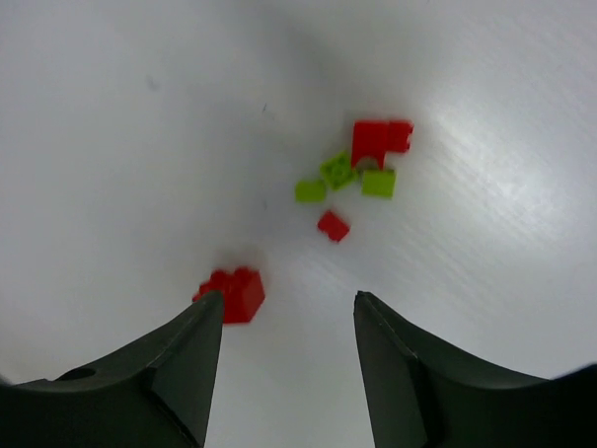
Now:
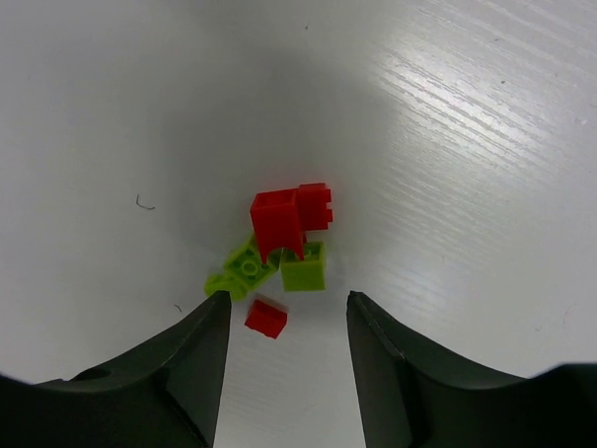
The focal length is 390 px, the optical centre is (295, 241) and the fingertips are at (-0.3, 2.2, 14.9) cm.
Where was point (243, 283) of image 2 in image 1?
[328, 185]
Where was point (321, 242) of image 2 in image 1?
[395, 167]
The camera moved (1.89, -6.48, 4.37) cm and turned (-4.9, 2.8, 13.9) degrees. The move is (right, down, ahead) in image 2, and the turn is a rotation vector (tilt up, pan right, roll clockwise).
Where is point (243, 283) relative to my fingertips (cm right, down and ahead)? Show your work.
Match in image 1: (328, 185)
Lens distortion: small
Corrected for the turn = (328, 185) rotated by (4.9, -2.8, -13.9) degrees = (291, 147)
Disparity in y = 147 - 283 = -136 px
Pixels from centre = 147 - 241 = -94 px
Depth = (focal length × move down - pixels from centre × move ahead) / disparity = (390 × (-6.48) - (-94) × 4.37) / (-136) = (-2527.2 - (-410.78)) / (-136) = -2116.42 / (-136) = 15.6 cm
Right of the camera = (x - centre x) × depth / focal length = (243 - 295) × 15.6 / 390 = -2.1 cm
Down from the camera = (y - centre y) × depth / focal length = (283 - 241) × 15.6 / 390 = 1.7 cm
Offset = (right, down, depth) - fingertips = (-2.1, 1.7, 15.6) - (-0.3, 2.2, 14.9) = (-1.8, -0.5, 0.7) cm
Between the fingers? maybe
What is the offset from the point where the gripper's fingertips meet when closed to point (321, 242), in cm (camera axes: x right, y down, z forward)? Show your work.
Match in image 1: (395, 167)
Lens distortion: small
Corrected for the turn = (395, 167) rotated by (4.9, -2.8, -13.9) degrees = (352, 113)
Disparity in y = 113 - 242 = -129 px
Pixels from centre = 113 - 241 = -128 px
Depth = (focal length × move down - pixels from centre × move ahead) / disparity = (390 × (-6.48) - (-128) × 4.37) / (-129) = (-2527.2 - (-559.36)) / (-129) = -1967.84 / (-129) = 15.3 cm
Right of the camera = (x - centre x) × depth / focal length = (321 - 295) × 15.3 / 390 = 1.0 cm
Down from the camera = (y - centre y) × depth / focal length = (242 - 241) × 15.3 / 390 = 0.0 cm
Offset = (right, down, depth) - fingertips = (1.0, 0.0, 15.3) - (-0.3, 2.2, 14.9) = (1.3, -2.2, 0.4) cm
Between the fingers? no
